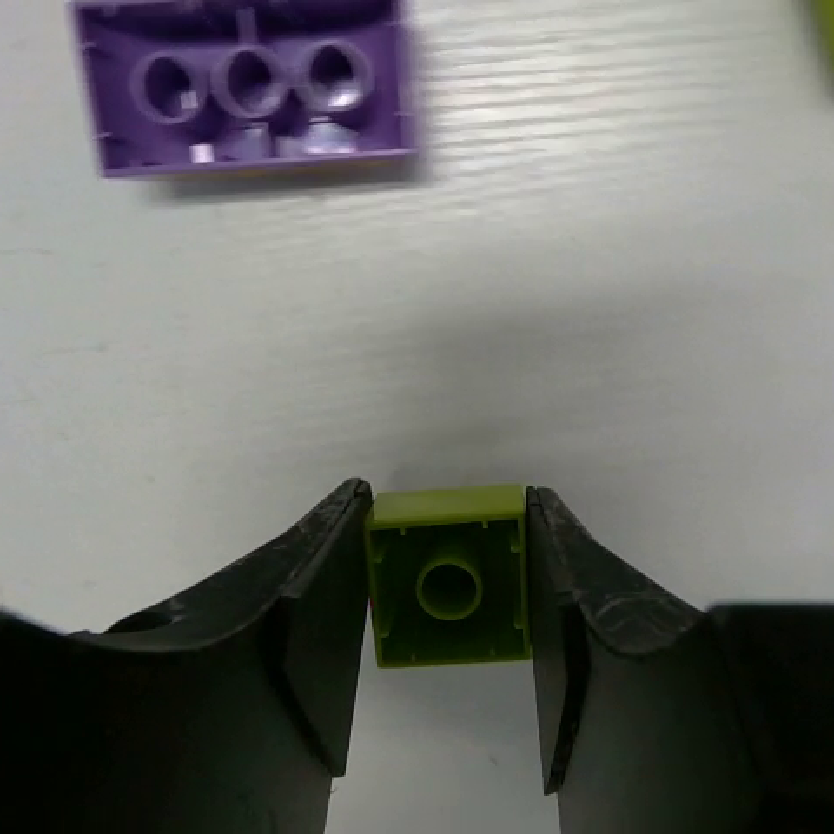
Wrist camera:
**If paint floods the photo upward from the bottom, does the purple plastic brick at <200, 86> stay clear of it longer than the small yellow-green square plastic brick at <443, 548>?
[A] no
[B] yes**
[B] yes

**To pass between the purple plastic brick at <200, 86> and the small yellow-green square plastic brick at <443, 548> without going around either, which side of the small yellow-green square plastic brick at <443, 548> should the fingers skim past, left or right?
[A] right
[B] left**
[B] left

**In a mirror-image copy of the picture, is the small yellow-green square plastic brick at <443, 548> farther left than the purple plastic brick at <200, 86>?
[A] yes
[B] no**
[A] yes

